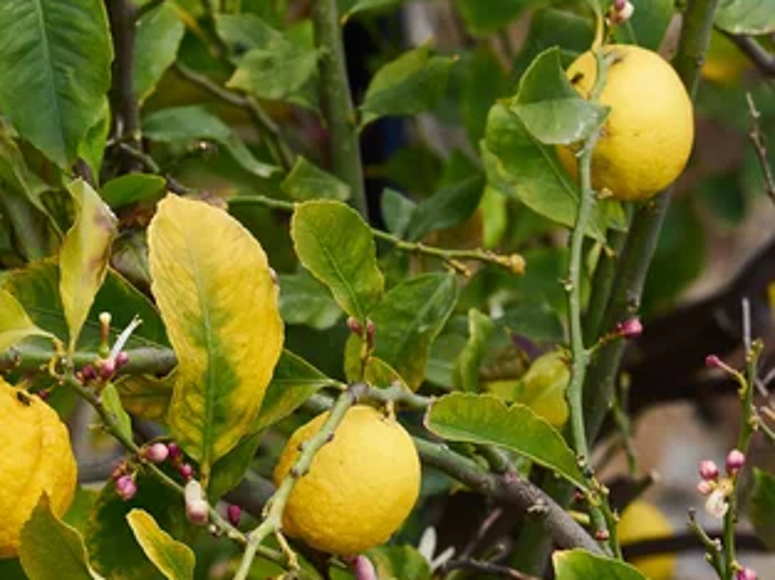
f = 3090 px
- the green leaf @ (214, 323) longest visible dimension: 0.1 m
